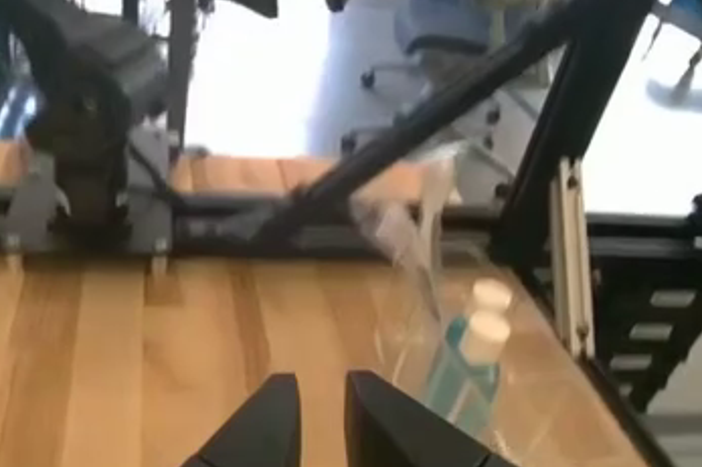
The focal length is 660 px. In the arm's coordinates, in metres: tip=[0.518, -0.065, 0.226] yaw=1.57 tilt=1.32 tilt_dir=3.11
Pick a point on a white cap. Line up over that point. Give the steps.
White cap: pixel (486, 336)
Going straight down, the gripper lands: below the picture
Gap right in the picture ~ 0.123 m
Gap up in the picture ~ 0.193 m
Picture right, in the arm's axes = (cos(yaw), sin(yaw)) = (cos(1.57), sin(1.57)) = (0.001, 1.000)
Picture up, in the arm's axes = (-sin(yaw), cos(yaw)) = (-1.000, 0.001)
Move = gap right * picture right + gap up * picture up = 0.123 * (0.001, 1.000) + 0.193 * (-1.000, 0.001) = (-0.193, 0.123) m
Target = tip + move = (0.518, -0.065) + (-0.193, 0.123) = (0.325, 0.058) m
Distance to move = sqrt((-0.193)**2 + 0.123**2) = 0.229 m
Already lined up (within 0.02 m)? 0.229 >= 0.02, so no
